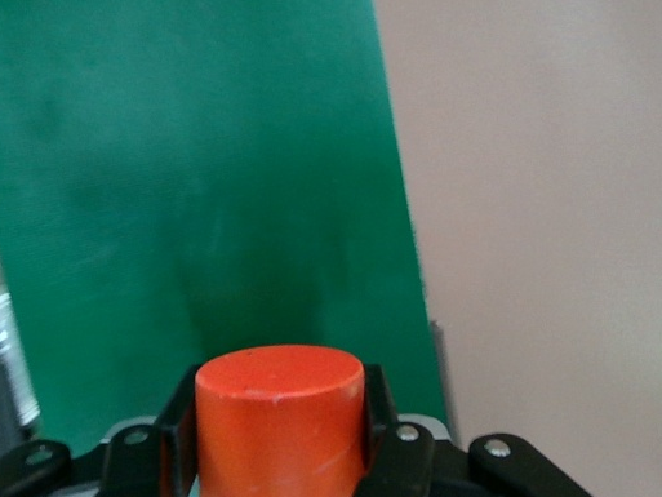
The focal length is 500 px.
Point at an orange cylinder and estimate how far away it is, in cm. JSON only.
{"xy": [280, 425], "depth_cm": 11.8}
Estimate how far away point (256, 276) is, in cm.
18.5
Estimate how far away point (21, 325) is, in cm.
16.4
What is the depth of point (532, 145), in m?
0.300
